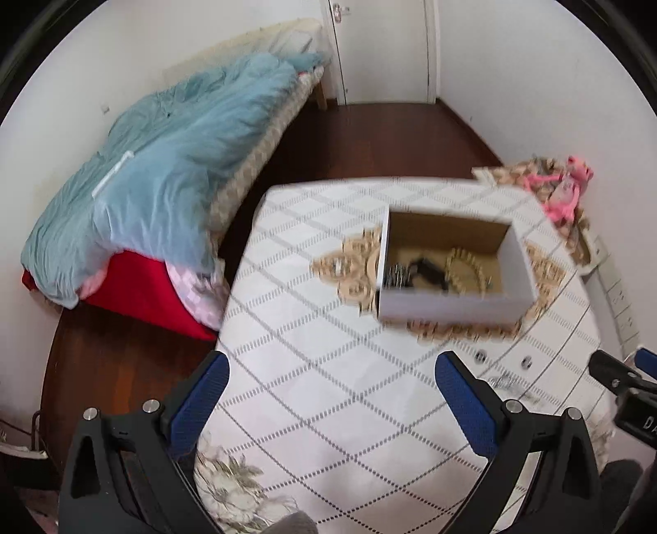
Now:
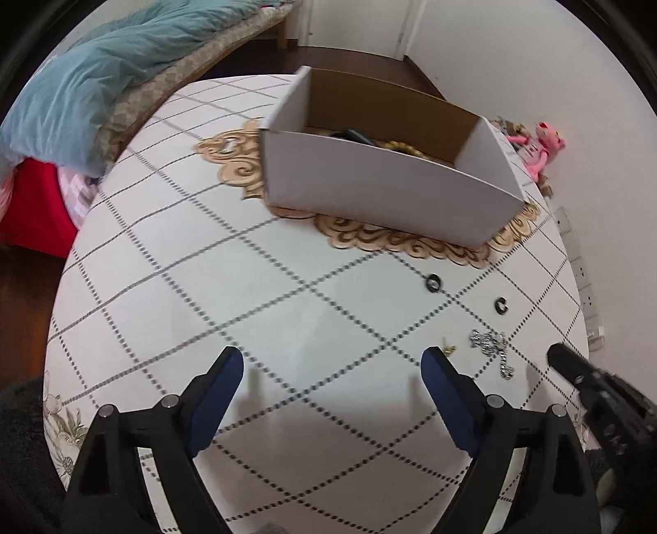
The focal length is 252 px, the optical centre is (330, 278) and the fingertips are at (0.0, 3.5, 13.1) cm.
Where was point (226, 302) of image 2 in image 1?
[359, 382]
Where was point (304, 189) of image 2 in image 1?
[402, 313]
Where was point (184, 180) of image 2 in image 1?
[310, 296]
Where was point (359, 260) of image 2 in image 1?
[435, 348]
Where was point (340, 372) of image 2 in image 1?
[426, 415]
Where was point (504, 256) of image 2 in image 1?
[532, 325]
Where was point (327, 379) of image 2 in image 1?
[420, 419]
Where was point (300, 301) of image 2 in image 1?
[403, 378]
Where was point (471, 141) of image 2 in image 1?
[505, 240]
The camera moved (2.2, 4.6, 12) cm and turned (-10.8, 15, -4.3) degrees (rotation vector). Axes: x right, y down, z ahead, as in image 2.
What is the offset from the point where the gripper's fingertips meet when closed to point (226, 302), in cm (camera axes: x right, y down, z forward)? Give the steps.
Same point in image 1: (359, 382)
Lens distortion: too large to triangulate
Depth ≈ 14.8 cm
Right of the camera ≈ -6.5 cm
Down from the camera ≈ 1.5 cm
Offset = (right, down, depth) - fingertips = (-6.5, 1.5, 14.8) - (0.0, 3.5, 13.1) = (-6.5, -2.0, 1.7) cm
Between the fingers? no
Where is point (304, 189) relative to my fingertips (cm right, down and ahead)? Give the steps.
Same point in image 1: (402, 313)
Lens distortion: too large to triangulate
Depth ≈ 16.0 cm
Right of the camera ≈ -1.7 cm
Down from the camera ≈ -5.9 cm
Offset = (right, down, depth) - fingertips = (-1.7, -5.9, 16.0) - (0.0, 3.5, 13.1) = (-1.7, -9.4, 2.9) cm
Between the fingers? no
